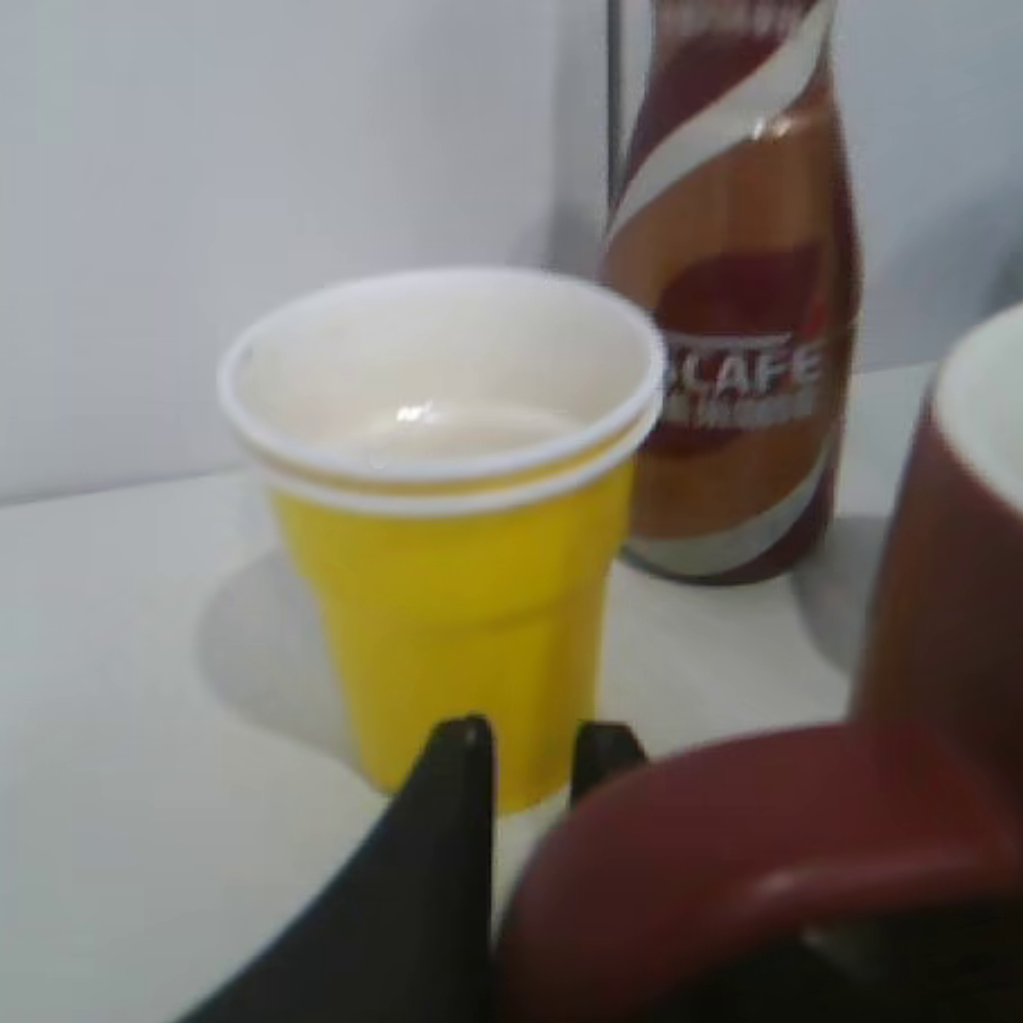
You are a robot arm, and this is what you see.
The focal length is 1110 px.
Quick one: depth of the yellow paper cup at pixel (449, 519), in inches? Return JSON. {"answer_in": 6.1}
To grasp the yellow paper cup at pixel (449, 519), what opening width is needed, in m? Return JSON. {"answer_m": 0.057}
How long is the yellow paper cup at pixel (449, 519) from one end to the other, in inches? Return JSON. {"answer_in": 3.6}
